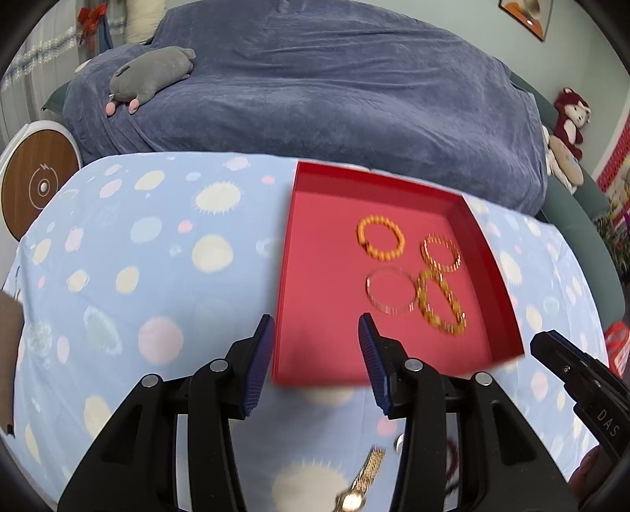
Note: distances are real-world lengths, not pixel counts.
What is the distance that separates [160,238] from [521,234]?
617 mm

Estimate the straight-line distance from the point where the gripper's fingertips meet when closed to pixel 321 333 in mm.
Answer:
83

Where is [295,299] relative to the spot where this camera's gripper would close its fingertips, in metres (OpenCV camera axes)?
(-0.018, 0.006, 0.092)

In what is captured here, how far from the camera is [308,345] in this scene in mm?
198

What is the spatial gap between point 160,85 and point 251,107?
46.7 cm

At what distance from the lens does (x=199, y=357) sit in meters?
0.176

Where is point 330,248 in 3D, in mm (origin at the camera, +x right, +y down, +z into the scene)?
(17, -9, 265)

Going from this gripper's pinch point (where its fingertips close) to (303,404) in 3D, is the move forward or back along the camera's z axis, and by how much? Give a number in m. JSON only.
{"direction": "forward", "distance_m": 0.037}

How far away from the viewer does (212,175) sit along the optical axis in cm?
31.9

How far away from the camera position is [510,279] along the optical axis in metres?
0.284

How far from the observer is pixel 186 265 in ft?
0.744

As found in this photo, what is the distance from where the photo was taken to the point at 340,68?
0.812 m

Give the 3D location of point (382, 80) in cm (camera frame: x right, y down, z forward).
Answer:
(28.8, -76.0, 82.1)

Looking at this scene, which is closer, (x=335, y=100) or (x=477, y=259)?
(x=477, y=259)

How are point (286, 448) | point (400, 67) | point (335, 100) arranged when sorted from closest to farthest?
point (286, 448) → point (335, 100) → point (400, 67)

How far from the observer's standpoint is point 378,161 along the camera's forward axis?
74.8cm

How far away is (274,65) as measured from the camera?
0.811 meters

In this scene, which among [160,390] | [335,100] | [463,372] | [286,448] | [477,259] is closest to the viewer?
[160,390]

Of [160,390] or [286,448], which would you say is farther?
[286,448]

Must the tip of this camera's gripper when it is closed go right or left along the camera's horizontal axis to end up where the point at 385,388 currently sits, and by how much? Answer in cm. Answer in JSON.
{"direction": "right", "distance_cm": 2.3}

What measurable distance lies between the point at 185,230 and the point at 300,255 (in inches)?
5.46

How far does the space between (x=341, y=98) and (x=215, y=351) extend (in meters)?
0.845

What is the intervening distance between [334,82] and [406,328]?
98.6cm

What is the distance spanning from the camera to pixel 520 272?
0.297m

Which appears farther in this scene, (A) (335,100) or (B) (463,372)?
(A) (335,100)

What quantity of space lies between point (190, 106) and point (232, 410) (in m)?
0.876

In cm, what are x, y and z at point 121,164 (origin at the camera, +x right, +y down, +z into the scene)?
(-36.4, -17.3, 32.1)
